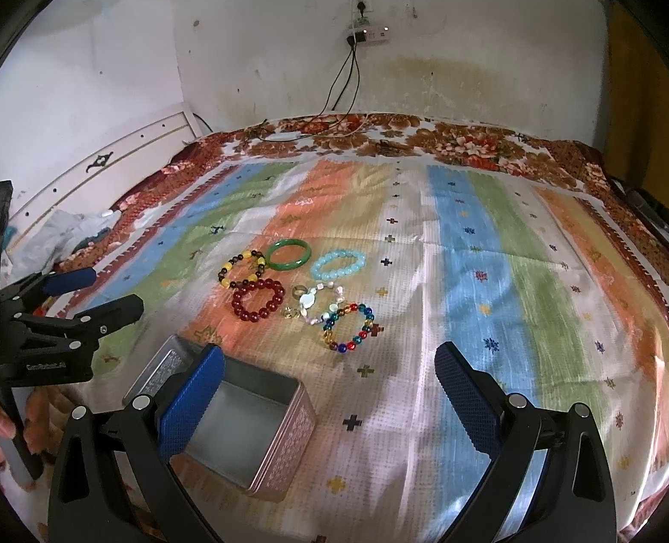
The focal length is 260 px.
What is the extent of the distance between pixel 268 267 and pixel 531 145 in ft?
3.467

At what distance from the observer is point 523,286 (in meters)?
0.316

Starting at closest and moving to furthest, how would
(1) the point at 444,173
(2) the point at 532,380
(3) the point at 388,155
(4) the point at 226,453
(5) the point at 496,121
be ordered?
1. (4) the point at 226,453
2. (2) the point at 532,380
3. (1) the point at 444,173
4. (3) the point at 388,155
5. (5) the point at 496,121

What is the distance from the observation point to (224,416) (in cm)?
21.3

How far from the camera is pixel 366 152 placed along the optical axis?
790 millimetres

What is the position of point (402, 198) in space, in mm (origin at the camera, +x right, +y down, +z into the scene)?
(141, -154, 525)

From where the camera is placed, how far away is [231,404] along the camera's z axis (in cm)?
22.3

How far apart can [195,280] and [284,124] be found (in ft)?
3.069

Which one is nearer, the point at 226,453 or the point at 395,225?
the point at 226,453

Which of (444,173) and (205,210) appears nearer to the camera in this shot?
(205,210)

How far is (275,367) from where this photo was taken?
257mm

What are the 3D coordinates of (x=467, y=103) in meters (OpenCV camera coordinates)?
(0.541, -0.689, 0.814)

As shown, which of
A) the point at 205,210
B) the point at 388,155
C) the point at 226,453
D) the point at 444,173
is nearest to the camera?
the point at 226,453

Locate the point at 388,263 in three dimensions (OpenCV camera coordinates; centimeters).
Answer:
(7.7, -1.2, 37.1)

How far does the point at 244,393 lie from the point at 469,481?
0.225 meters

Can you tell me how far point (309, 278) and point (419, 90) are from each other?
0.960 metres

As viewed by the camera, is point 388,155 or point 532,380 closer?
point 532,380

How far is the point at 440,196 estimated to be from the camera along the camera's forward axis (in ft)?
1.717

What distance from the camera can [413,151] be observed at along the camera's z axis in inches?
30.12

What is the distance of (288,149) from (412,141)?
0.447m

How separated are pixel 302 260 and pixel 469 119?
98.0 cm

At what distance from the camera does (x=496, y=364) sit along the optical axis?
23.4 cm

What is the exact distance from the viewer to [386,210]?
487 mm
